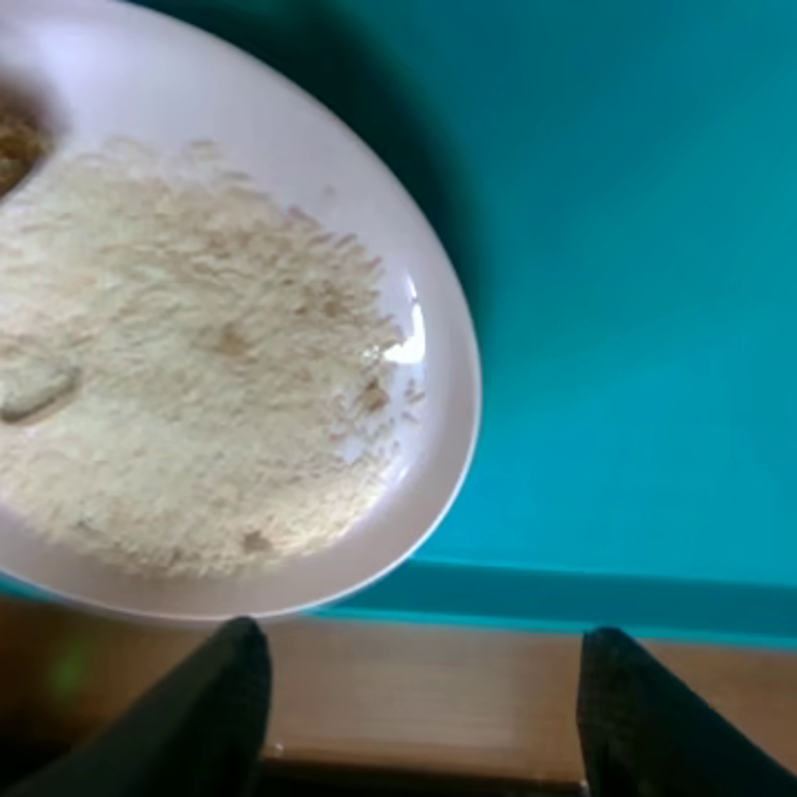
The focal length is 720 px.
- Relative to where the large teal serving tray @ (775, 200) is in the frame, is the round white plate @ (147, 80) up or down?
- Up.
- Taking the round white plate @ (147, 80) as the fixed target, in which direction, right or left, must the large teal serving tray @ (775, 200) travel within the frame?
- Left.
